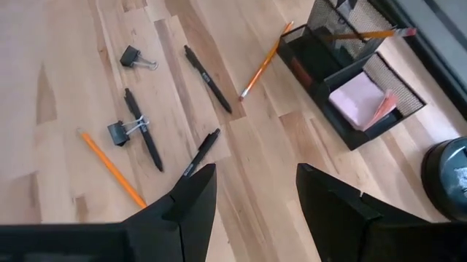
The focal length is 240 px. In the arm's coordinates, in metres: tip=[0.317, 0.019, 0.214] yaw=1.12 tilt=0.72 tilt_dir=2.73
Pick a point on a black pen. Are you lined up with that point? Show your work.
Black pen: pixel (190, 54)
Going straight down, the gripper lands at: (251, 204)
Gap right in the picture: about -0.094 m
Gap up in the picture: about 0.231 m
Picture right, in the arm's axes = (cos(yaw), sin(yaw)) = (cos(1.12), sin(1.12)) = (0.436, 0.900)
Picture up, in the arm's axes = (-sin(yaw), cos(yaw)) = (-0.900, 0.436)
Move = gap right * picture right + gap up * picture up = -0.094 * (0.436, 0.900) + 0.231 * (-0.900, 0.436) = (-0.249, 0.016) m
New position = tip + move = (0.317, 0.019) + (-0.249, 0.016) = (0.068, 0.035) m
Length of the move = sqrt((-0.249)^2 + 0.016^2) = 0.250 m
Lined up (within 0.02 m)? 0.250 >= 0.02, so no
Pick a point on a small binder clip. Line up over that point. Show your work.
Small binder clip: pixel (119, 133)
Going straight down, the gripper lands at: (251, 204)
Gap right in the picture: about -0.185 m
Gap up in the picture: about 0.094 m
Picture right, in the arm's axes = (cos(yaw), sin(yaw)) = (cos(1.12), sin(1.12)) = (0.436, 0.900)
Picture up, in the arm's axes = (-sin(yaw), cos(yaw)) = (-0.900, 0.436)
Move = gap right * picture right + gap up * picture up = -0.185 * (0.436, 0.900) + 0.094 * (-0.900, 0.436) = (-0.165, -0.126) m
New position = tip + move = (0.317, 0.019) + (-0.165, -0.126) = (0.152, -0.107) m
Length of the move = sqrt((-0.165)^2 + (-0.126)^2) = 0.208 m
Lined up before moving (within 0.02 m)? 0.208 >= 0.02, so no
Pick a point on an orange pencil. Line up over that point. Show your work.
Orange pencil: pixel (271, 54)
Going straight down, the gripper lands at: (251, 204)
Gap right in the picture: about 0.037 m
Gap up in the picture: about 0.237 m
Picture right, in the arm's axes = (cos(yaw), sin(yaw)) = (cos(1.12), sin(1.12)) = (0.436, 0.900)
Picture up, in the arm's axes = (-sin(yaw), cos(yaw)) = (-0.900, 0.436)
Move = gap right * picture right + gap up * picture up = 0.037 * (0.436, 0.900) + 0.237 * (-0.900, 0.436) = (-0.197, 0.137) m
New position = tip + move = (0.317, 0.019) + (-0.197, 0.137) = (0.120, 0.156) m
Length of the move = sqrt((-0.197)^2 + 0.137^2) = 0.240 m
Lined up before moving (within 0.02 m)? 0.240 >= 0.02, so no
